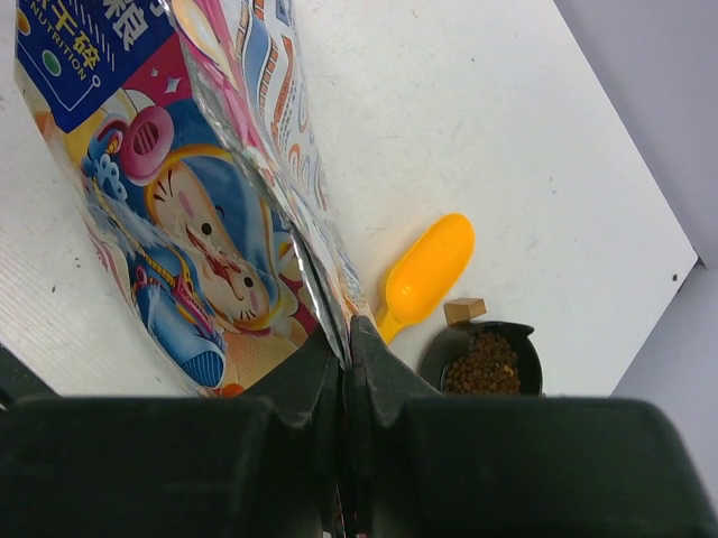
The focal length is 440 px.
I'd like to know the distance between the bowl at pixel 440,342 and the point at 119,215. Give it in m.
0.316 m
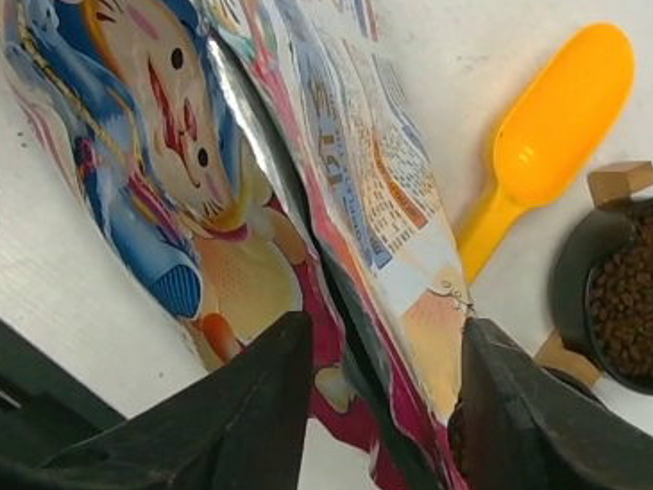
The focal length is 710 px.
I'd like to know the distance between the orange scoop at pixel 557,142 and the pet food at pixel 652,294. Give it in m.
0.122 m
